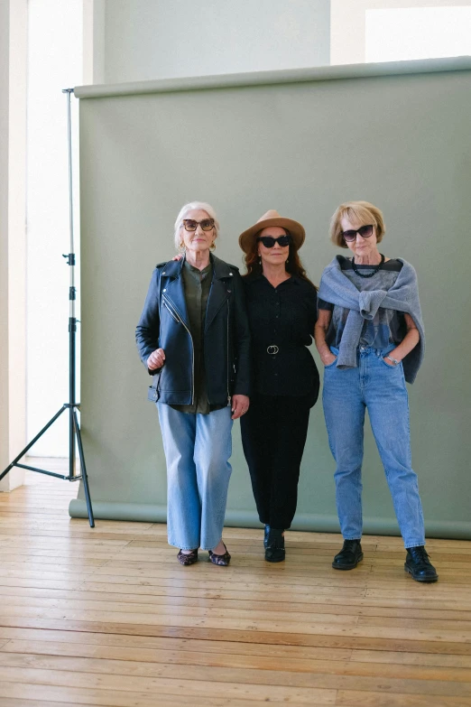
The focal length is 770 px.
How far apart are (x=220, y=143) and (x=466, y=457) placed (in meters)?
2.02

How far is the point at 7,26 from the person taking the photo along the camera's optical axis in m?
4.75

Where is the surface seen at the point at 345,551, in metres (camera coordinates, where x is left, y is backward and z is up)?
(-0.48, -3.34, -0.86)

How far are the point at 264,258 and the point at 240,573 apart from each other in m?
1.36

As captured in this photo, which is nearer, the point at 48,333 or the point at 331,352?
the point at 331,352

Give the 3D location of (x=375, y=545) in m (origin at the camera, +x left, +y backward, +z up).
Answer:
(-0.67, -3.66, -0.92)

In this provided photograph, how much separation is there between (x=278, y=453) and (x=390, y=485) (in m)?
0.50

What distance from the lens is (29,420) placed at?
5691 mm

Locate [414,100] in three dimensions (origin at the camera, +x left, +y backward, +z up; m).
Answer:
(-0.88, -3.75, 1.24)

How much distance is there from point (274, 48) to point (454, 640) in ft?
13.6

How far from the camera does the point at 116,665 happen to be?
7.82ft

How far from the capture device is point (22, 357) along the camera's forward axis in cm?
501

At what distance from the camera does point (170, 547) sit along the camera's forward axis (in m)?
3.66

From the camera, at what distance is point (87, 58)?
5.35m

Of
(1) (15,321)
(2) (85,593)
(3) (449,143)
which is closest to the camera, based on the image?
(2) (85,593)

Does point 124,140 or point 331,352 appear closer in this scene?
point 331,352

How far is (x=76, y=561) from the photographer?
11.3 feet

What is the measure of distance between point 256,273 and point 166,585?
4.60 ft

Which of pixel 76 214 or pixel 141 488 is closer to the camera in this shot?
pixel 141 488

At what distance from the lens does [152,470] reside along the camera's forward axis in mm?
4133

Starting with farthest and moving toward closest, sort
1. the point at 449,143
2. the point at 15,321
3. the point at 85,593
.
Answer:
the point at 15,321, the point at 449,143, the point at 85,593

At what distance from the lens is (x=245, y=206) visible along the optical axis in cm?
399

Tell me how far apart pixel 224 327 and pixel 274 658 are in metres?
1.39
